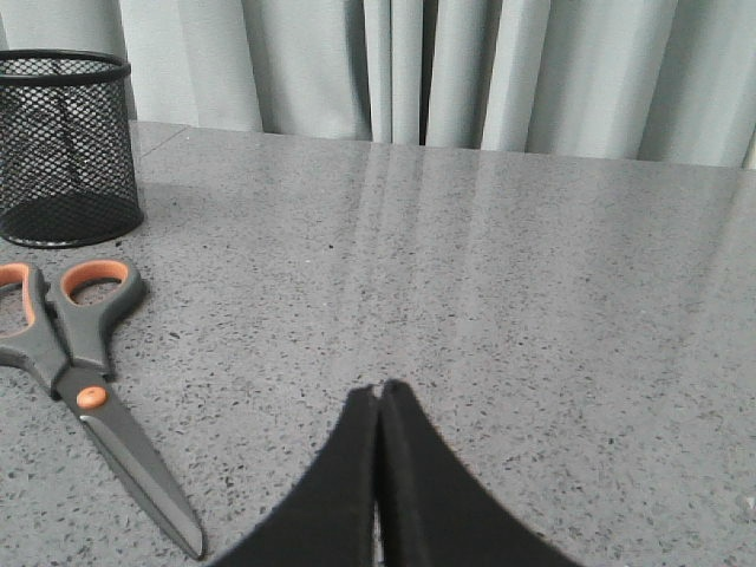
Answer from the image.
**Question:** Where does the scissors at column 90, row 395 sit laterally compared with the fingertips? Use cm.
**Answer:** Left by 10.8 cm

**Question:** Please tell me how far I should go up or down in the tool frame to center on the bin at column 65, row 148. Use cm.
**Answer:** Up by 2.2 cm

**Question:** how far till the fingertips are even with the scissors at column 90, row 395
Use cm.
**Answer:** Roughly 8.9 cm

**Question:** Sideways distance, fingertips to the bin at column 65, row 148? Use cm.
**Answer:** Left by 17.1 cm

**Question:** If we only count the gripper's forward direction, how far is the bin at column 65, row 148 from the fingertips? Use cm.
**Answer:** Roughly 22.7 cm

